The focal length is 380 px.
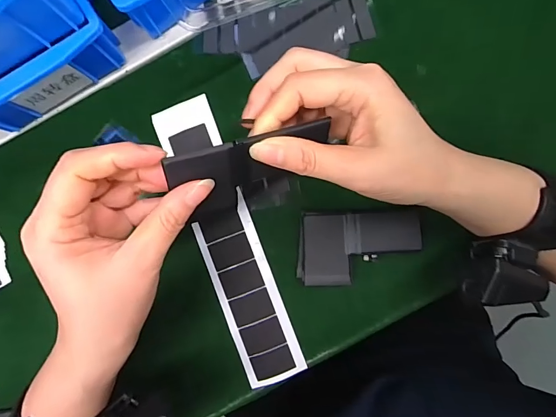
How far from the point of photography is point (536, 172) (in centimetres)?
24.1

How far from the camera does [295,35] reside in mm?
329

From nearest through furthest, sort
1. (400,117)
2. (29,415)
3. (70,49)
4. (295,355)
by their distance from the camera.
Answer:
(400,117), (29,415), (70,49), (295,355)

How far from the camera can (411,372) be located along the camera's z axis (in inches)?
15.14

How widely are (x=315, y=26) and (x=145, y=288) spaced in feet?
0.855

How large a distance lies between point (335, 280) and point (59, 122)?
0.284 meters

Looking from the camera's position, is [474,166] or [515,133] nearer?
[474,166]

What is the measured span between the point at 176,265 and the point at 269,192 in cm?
10.2

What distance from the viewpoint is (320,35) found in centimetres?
32.8

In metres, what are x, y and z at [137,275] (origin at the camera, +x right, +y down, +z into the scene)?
(-0.073, 0.035, 0.196)

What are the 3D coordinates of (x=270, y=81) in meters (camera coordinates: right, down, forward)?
(-0.004, -0.071, 0.211)

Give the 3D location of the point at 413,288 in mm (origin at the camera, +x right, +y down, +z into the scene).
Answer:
(112, 67, 311)

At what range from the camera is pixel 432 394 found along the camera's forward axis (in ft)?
1.220

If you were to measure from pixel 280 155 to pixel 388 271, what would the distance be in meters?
0.167

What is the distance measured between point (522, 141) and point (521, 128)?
11 mm

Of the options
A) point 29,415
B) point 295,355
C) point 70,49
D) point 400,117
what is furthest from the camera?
point 295,355

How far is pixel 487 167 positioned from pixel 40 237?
244 mm

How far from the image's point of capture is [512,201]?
23.0 centimetres

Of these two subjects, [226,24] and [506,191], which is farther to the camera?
[226,24]

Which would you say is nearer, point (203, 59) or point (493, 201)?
point (493, 201)

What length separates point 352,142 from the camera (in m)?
0.205

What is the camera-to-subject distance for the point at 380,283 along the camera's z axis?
314 mm

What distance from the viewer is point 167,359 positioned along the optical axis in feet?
1.069
